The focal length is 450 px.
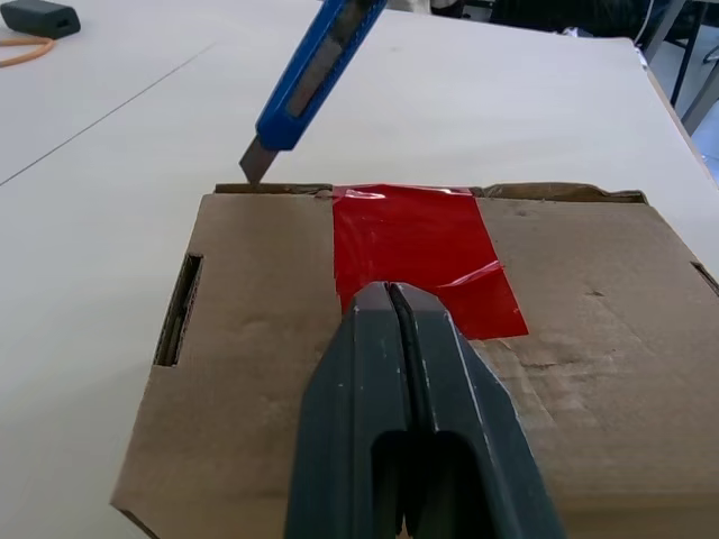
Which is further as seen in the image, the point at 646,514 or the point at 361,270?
the point at 361,270

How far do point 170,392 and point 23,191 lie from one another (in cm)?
22.1

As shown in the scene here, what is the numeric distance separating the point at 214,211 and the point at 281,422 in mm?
72

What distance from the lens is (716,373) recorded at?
102 millimetres

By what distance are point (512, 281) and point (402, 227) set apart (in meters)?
0.035

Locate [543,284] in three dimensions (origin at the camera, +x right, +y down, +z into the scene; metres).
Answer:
(0.050, 0.004, 0.120)

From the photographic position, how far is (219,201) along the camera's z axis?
13.6 centimetres

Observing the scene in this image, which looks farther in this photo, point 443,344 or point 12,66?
point 12,66

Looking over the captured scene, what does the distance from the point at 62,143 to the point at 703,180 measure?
1.364 feet

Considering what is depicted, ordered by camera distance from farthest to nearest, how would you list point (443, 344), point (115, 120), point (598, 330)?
point (115, 120), point (598, 330), point (443, 344)

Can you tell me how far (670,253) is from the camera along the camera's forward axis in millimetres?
130

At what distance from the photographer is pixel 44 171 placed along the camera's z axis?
0.837 feet

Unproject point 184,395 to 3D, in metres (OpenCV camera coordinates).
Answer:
(-0.036, 0.026, 0.091)

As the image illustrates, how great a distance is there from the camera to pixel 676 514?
8.3cm

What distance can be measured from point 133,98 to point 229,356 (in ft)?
0.998

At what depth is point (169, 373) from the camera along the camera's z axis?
0.094m

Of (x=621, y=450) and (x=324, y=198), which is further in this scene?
(x=324, y=198)

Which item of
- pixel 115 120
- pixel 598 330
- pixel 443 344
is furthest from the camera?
pixel 115 120

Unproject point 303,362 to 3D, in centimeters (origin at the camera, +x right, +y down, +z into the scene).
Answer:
(-1.2, 2.0, 9.7)

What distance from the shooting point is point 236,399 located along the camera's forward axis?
0.297 ft

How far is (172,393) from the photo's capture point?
0.297 ft

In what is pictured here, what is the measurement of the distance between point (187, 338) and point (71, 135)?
0.851 feet

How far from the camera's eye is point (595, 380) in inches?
3.90
